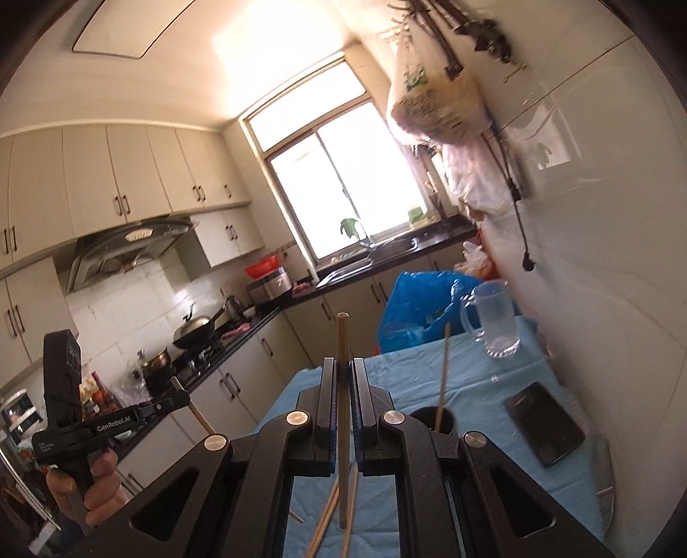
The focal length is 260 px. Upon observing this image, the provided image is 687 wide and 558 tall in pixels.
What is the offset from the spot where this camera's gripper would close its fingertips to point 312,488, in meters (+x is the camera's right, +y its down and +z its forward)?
(-0.046, 0.301, 0.245)

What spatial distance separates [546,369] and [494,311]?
0.526 feet

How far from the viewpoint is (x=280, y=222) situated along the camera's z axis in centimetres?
226.0

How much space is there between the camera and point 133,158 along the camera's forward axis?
1150 mm

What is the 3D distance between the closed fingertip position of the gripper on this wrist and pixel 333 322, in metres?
1.701

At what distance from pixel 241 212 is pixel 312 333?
1.277m

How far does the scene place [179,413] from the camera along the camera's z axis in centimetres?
94.3

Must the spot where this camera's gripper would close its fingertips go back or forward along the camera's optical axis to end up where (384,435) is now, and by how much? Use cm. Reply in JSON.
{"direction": "back", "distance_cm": 5.4}

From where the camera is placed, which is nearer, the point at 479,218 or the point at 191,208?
the point at 479,218

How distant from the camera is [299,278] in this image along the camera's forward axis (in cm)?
238.2

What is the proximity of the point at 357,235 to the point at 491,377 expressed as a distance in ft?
5.323

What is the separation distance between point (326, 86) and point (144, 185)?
1.706 meters

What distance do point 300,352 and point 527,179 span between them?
1.808m

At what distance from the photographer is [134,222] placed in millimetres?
1128

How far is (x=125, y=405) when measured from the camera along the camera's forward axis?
827 mm

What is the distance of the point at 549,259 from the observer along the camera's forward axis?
465mm

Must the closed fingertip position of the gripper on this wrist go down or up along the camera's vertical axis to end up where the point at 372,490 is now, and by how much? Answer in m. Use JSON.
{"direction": "down", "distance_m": 0.266}

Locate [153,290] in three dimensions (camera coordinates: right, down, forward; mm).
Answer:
(-1287, -45, 1514)

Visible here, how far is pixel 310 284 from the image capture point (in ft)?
6.920

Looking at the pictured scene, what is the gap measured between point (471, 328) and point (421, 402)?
20.4 cm

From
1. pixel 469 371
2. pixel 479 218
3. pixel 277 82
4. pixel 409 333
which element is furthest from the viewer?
pixel 277 82

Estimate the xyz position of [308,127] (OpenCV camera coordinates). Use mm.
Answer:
(-262, -1488, 1952)

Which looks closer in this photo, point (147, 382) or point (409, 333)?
point (409, 333)

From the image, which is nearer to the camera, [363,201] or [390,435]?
[390,435]

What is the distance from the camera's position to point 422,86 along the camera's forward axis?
0.407 metres

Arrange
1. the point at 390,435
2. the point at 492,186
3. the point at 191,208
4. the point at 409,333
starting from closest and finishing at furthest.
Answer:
the point at 390,435, the point at 492,186, the point at 409,333, the point at 191,208

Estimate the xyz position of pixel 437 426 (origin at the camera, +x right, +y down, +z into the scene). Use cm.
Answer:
(13.5, 17.7, 31.0)
